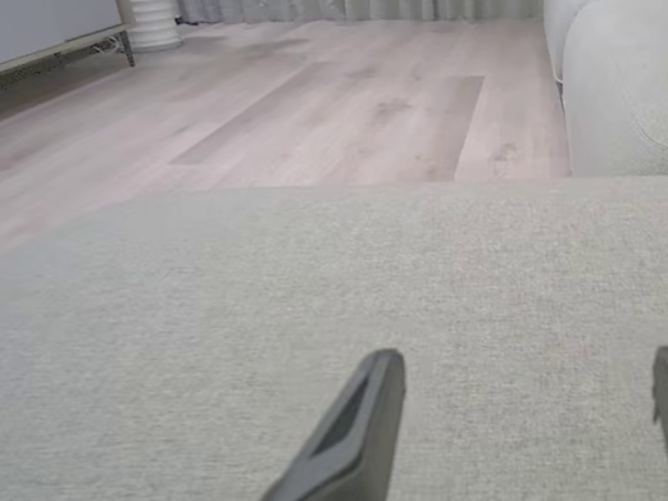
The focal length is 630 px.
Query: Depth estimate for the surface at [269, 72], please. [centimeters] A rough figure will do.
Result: Close to 264 centimeters.
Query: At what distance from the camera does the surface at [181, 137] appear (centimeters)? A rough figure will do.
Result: 198 centimeters from the camera.
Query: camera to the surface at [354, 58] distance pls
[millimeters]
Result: The surface at [354, 58] sits about 2749 millimeters away.
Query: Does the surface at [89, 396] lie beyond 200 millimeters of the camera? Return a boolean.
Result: true
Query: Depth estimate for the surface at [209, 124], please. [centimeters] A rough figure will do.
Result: Depth: 208 centimeters.
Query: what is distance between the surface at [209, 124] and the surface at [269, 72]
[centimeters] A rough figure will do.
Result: About 65 centimeters apart.
